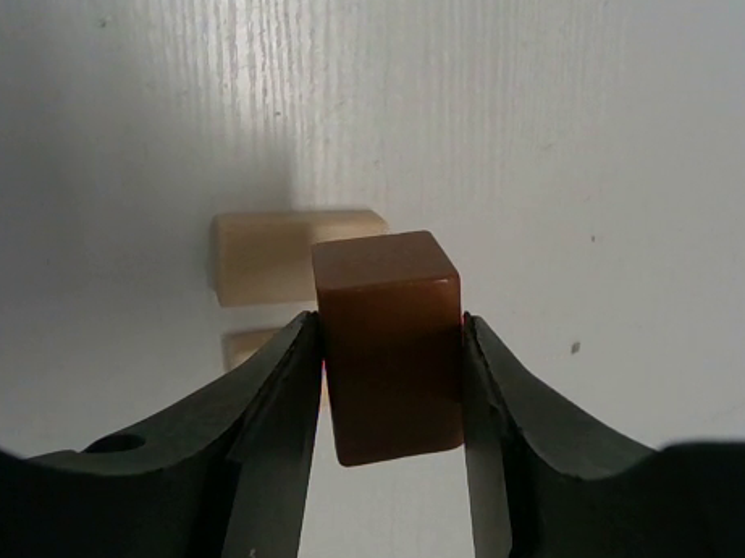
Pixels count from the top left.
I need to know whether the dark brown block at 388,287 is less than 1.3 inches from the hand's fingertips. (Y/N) Y
